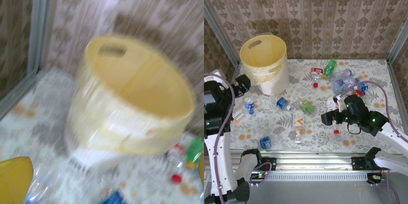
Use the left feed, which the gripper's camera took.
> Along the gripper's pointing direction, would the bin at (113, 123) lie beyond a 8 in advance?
No
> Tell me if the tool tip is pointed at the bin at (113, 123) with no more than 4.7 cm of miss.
No
